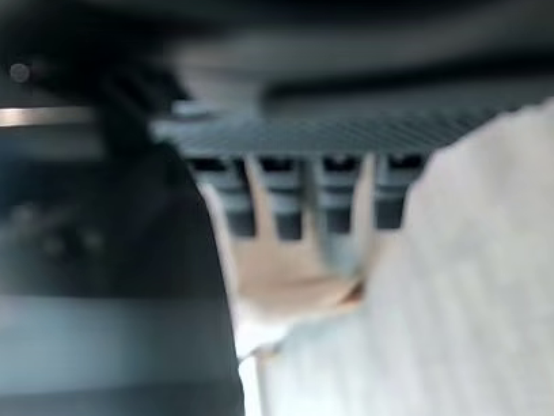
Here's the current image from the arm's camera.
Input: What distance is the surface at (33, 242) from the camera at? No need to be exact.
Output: It's roughly 3 inches from the lens.
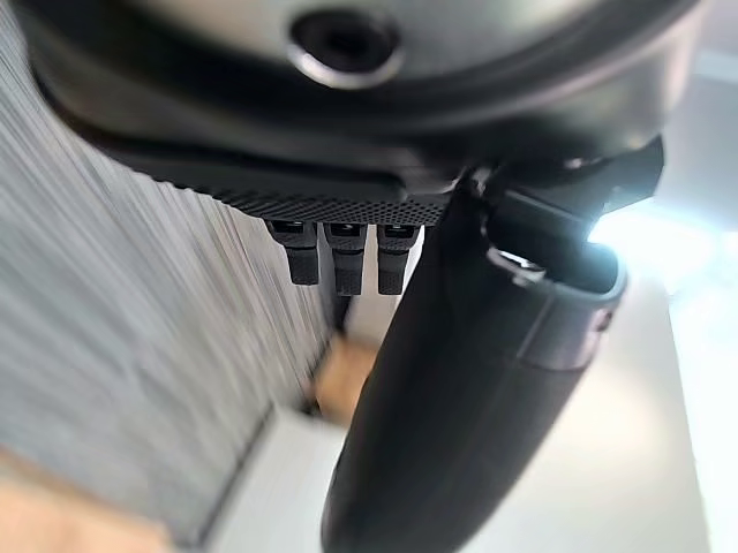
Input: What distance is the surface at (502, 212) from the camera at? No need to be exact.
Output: It's roughly 3 inches from the lens.
